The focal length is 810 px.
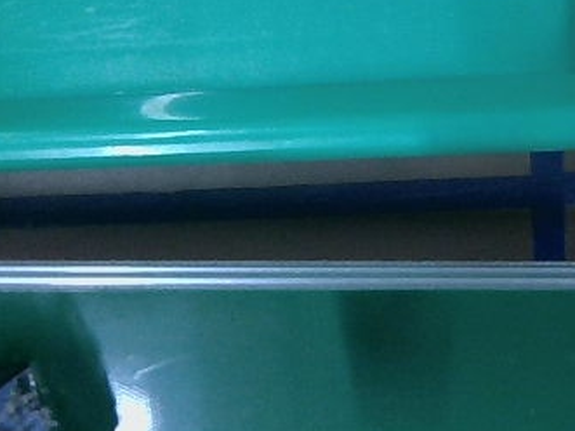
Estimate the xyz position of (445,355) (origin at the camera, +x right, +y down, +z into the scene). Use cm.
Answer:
(3.6, 3.2, 18.1)

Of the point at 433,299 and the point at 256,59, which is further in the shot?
the point at 256,59

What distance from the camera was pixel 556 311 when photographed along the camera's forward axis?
17.5cm

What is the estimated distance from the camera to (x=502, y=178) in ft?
0.796

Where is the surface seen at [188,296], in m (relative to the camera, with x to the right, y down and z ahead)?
(-0.022, 0.019, 0.189)

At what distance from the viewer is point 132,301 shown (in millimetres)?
192

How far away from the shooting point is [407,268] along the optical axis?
186mm

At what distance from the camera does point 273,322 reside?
18.7 centimetres

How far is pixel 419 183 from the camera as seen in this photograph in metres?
0.247

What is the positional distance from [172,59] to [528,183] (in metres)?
0.114

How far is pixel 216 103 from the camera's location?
0.241 m

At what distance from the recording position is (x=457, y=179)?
0.245 m

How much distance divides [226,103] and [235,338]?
0.080m

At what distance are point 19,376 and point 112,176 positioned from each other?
0.083 metres

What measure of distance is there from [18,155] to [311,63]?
0.087m

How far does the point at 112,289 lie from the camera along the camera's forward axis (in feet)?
0.631

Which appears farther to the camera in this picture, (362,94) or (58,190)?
(58,190)

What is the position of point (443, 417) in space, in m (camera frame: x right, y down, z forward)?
(0.036, 0.047, 0.183)

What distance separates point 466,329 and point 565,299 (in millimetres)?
23

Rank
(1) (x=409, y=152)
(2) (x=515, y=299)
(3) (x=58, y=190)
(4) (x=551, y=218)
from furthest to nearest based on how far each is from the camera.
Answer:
(3) (x=58, y=190)
(4) (x=551, y=218)
(1) (x=409, y=152)
(2) (x=515, y=299)

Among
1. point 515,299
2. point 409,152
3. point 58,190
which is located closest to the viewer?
point 515,299

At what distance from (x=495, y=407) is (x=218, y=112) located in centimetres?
11.3

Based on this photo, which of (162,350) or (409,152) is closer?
(162,350)
